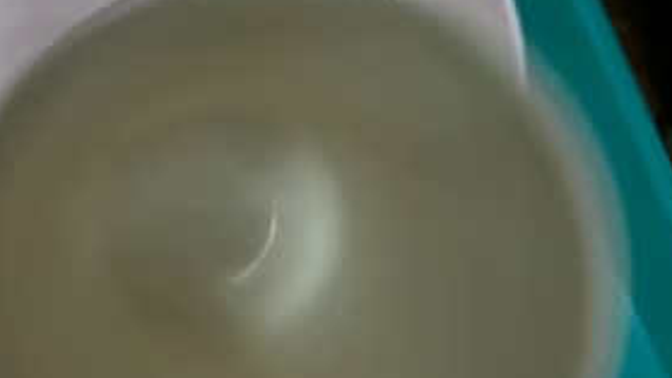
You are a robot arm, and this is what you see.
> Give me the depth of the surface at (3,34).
159 millimeters
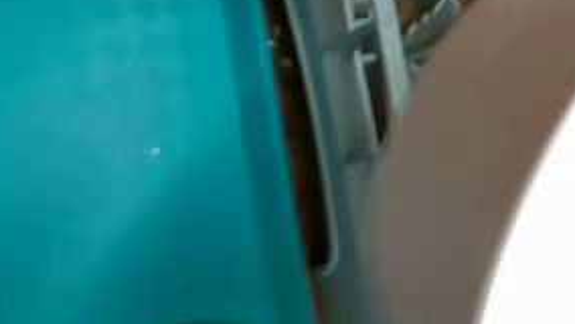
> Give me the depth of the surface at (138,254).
316 millimeters
